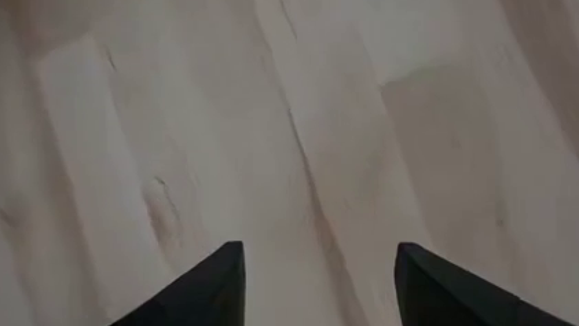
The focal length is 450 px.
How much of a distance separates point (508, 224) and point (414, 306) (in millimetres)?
149

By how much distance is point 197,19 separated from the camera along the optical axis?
0.25m

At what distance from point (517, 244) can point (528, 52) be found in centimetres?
9.2

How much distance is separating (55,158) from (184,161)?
3.17 inches

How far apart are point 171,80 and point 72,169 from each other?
0.08m

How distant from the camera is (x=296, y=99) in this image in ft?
0.77

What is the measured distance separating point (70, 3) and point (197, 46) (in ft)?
0.28

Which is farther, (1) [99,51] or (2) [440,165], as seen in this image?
(1) [99,51]

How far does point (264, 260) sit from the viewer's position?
235 mm

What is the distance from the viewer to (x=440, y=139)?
22.3 cm

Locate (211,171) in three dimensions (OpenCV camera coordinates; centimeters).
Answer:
(-4.3, 0.5, 24.2)

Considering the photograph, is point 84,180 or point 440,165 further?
point 84,180

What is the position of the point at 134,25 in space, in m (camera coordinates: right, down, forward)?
(-0.089, -0.078, 0.252)

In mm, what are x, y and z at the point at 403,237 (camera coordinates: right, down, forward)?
(57, 38, 224)

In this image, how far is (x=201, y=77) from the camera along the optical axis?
245mm

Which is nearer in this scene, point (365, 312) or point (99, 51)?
point (365, 312)

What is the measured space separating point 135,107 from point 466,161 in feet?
0.59

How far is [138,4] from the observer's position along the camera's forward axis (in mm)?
253

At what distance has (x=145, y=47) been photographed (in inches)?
9.87

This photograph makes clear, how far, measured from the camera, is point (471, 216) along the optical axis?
22.0cm

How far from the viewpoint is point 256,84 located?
0.24 metres
